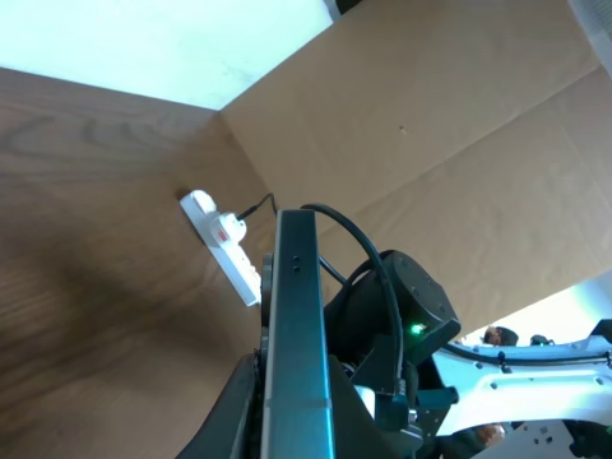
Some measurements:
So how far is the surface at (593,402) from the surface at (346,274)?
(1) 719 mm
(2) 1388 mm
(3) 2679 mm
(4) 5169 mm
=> 1
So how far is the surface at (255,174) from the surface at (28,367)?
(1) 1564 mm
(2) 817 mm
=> 2
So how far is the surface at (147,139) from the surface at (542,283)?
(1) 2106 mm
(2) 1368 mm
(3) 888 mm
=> 3
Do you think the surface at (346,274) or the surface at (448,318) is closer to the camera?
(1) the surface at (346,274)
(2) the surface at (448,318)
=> 2
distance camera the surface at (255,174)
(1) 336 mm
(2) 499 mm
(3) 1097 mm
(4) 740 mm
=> 3
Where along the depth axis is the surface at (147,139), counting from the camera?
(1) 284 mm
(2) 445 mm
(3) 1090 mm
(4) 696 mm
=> 4
